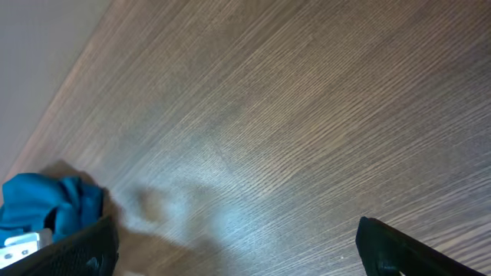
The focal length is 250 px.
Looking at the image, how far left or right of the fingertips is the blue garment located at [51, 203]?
left 30.9 centimetres

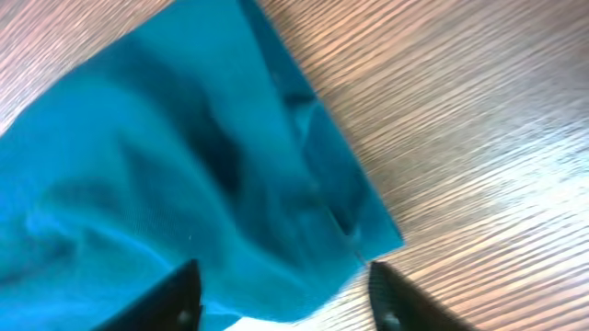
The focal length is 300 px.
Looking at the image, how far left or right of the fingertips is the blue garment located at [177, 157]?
left 5.7 centimetres

